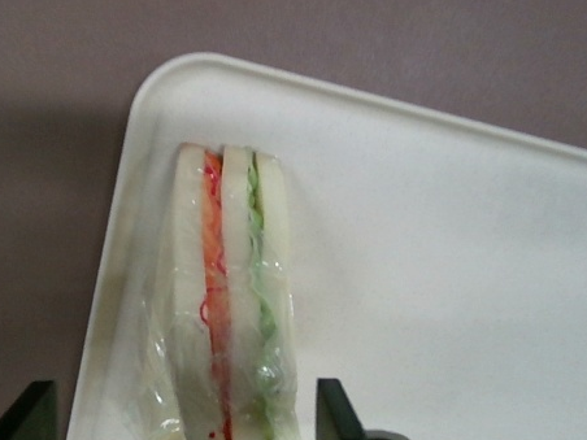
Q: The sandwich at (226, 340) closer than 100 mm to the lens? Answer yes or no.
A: No.
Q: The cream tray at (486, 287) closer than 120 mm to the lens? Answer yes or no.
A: No.
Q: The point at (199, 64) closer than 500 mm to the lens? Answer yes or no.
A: Yes.
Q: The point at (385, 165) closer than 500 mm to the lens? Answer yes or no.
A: Yes.
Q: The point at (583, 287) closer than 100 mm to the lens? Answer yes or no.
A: No.
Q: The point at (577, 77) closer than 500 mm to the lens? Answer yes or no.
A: Yes.
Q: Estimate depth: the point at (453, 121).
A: I'd say 243 mm.
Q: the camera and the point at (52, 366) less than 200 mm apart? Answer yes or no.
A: No.
